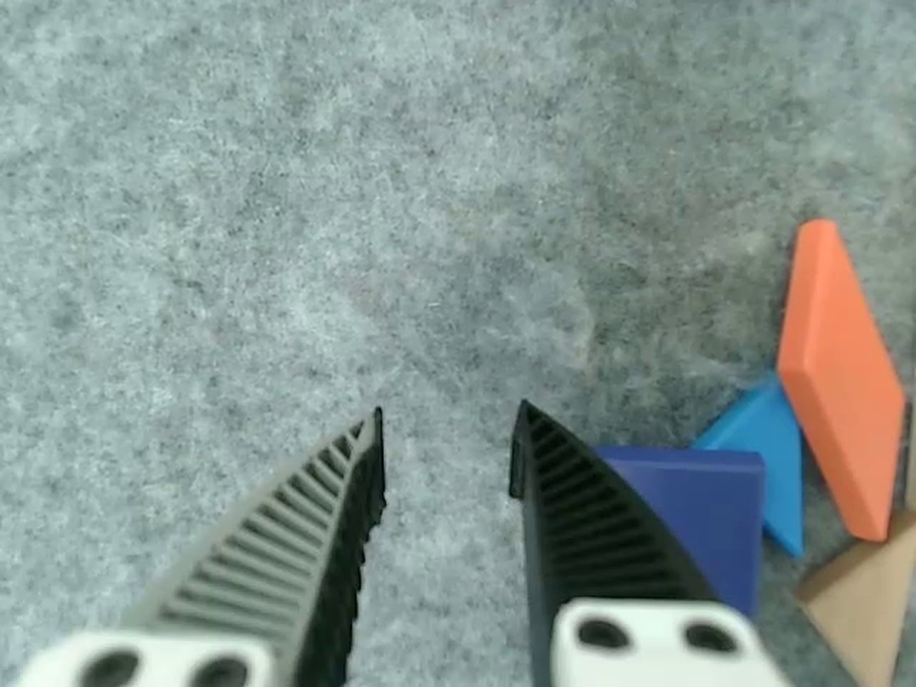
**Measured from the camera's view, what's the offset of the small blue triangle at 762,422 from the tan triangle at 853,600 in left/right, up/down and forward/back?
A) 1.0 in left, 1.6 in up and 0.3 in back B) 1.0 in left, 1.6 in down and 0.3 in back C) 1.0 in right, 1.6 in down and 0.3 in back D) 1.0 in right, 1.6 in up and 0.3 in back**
A

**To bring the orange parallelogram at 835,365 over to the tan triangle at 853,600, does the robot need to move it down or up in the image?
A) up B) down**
B

